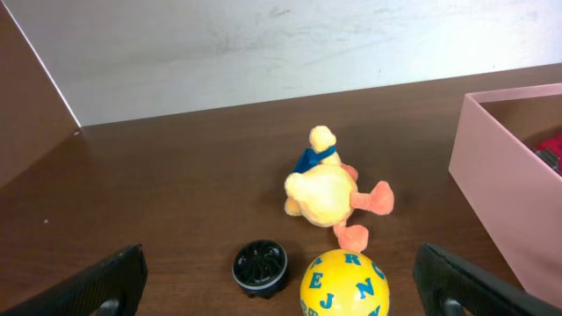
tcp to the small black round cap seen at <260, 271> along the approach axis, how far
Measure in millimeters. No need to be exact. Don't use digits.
one hundred fifteen millimetres
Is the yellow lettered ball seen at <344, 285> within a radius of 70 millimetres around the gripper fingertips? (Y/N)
N
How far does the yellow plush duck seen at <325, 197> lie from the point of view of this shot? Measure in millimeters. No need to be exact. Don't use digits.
two hundred eighty-five millimetres
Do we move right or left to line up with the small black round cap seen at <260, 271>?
left
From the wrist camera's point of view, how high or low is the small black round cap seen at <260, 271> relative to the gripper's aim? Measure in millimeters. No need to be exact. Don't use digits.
one hundred thirty-two millimetres down
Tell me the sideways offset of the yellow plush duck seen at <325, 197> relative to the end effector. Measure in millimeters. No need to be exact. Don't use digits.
forty-three millimetres right
